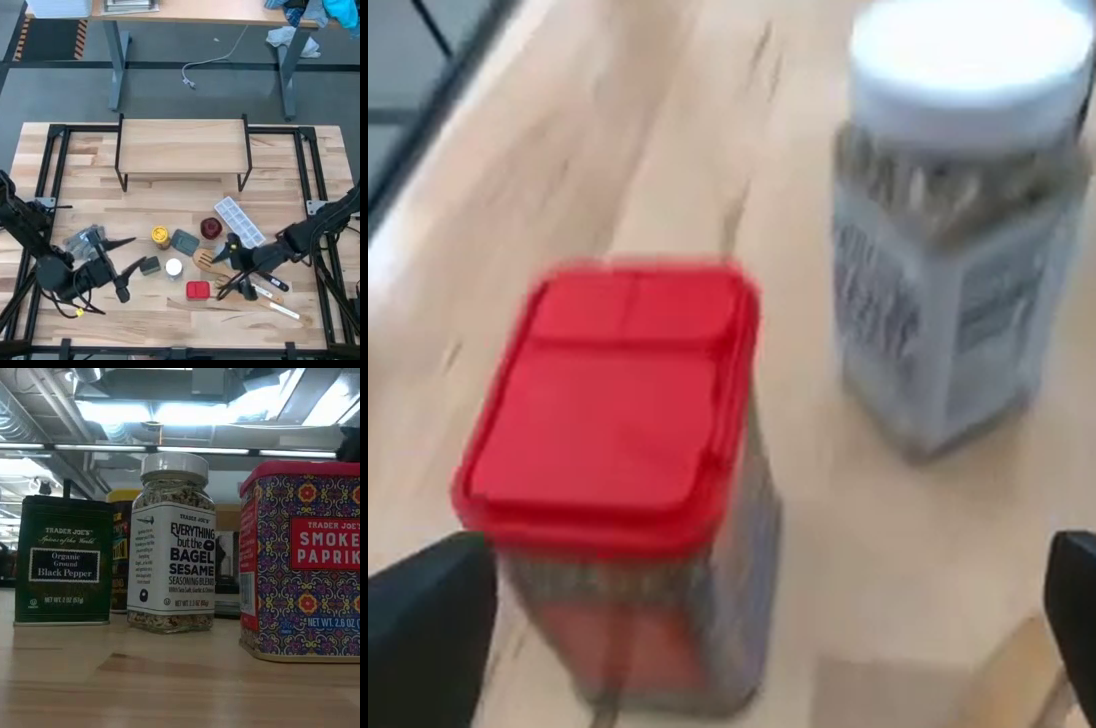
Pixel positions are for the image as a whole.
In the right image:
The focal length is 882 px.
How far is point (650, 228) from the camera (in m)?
0.310
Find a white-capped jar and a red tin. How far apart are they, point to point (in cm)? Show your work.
White-capped jar: pixel (964, 206), depth ≈ 16.9 cm
Red tin: pixel (619, 476), depth ≈ 14.6 cm
Difference in the image plane ≈ 8.2 cm
Depth difference = 16.9 − 14.6 = 2.3 cm
Distance = √(difference in the image plane² + depth difference²) = √(8.2² + 2.3²) = 8.5 cm
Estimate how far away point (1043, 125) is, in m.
0.158
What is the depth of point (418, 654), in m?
0.082
